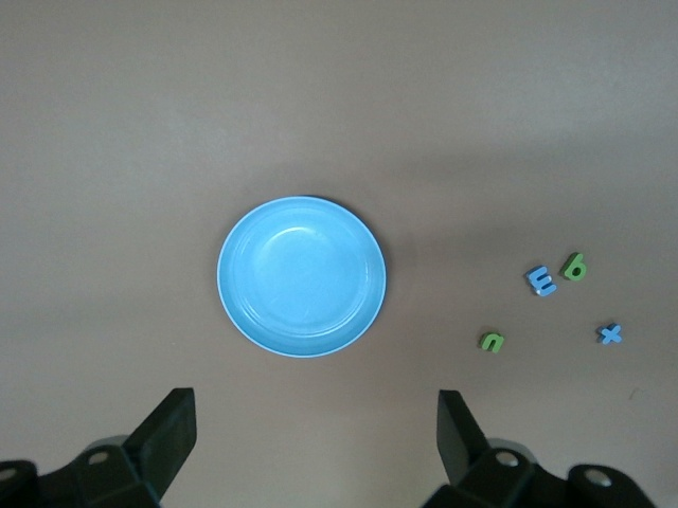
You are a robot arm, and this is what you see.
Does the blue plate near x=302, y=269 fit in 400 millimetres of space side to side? Yes
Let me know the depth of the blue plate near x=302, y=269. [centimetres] 50.4 centimetres
